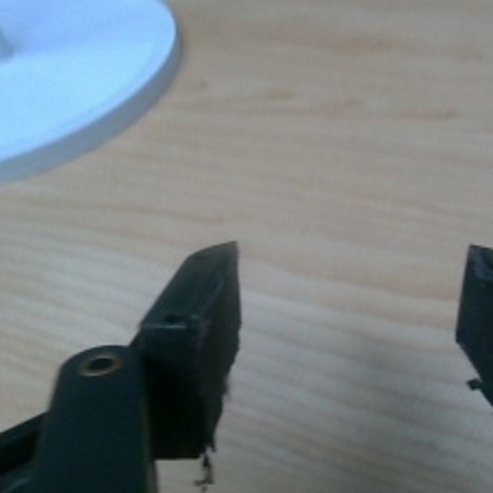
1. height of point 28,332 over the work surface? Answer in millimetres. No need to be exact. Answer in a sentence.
Measured up from the work surface, point 28,332 is at 0 mm.
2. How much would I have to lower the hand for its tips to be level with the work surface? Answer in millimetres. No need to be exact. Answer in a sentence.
The fingertips are 52 mm off the work surface.
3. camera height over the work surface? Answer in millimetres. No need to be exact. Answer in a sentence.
The camera is 145 mm above the work surface.
